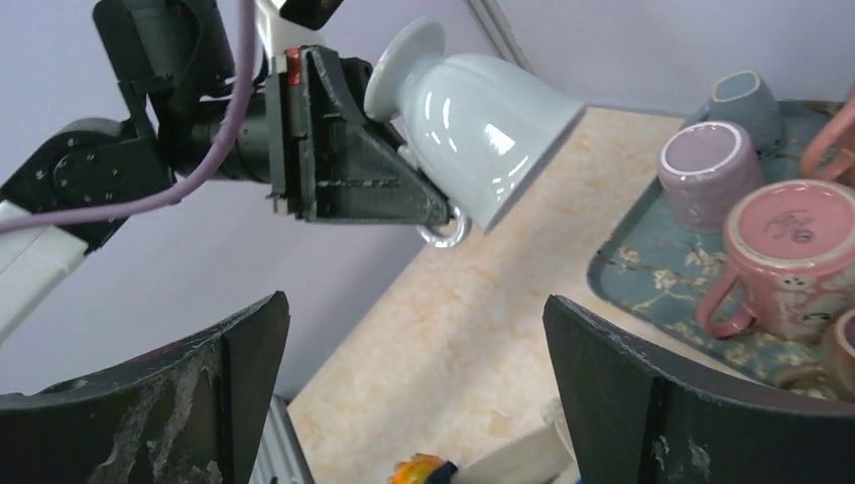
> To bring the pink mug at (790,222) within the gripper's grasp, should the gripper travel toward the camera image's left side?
no
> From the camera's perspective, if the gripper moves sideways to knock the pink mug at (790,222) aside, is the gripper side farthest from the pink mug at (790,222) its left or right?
left
